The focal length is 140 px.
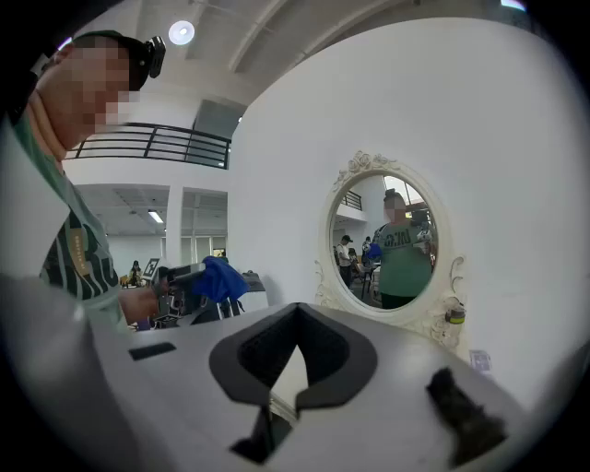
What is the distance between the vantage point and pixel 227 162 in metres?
2.484

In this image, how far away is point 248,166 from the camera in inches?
60.47

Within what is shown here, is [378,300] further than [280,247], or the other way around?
[280,247]

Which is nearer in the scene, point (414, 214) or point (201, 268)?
point (201, 268)

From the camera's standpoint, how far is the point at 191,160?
7.316 feet

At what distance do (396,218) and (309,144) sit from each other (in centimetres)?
66.3

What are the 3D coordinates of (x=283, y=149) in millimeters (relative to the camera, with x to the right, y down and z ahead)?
(-108, -668, 982)

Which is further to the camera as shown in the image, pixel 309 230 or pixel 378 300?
pixel 309 230

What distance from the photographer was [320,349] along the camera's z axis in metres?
0.074

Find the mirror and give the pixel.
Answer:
[387,242]

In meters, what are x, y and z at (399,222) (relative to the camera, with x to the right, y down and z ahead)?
(0.389, -0.049, 0.460)

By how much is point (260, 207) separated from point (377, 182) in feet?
3.210

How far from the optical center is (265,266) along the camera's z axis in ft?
3.776

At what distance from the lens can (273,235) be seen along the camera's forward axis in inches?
41.24

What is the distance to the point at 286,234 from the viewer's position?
0.926 meters

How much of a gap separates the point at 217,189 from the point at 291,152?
1.972m

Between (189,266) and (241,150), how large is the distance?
2.115 m

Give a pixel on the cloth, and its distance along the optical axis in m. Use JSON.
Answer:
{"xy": [222, 279], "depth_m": 0.267}

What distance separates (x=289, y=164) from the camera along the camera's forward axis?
920 mm
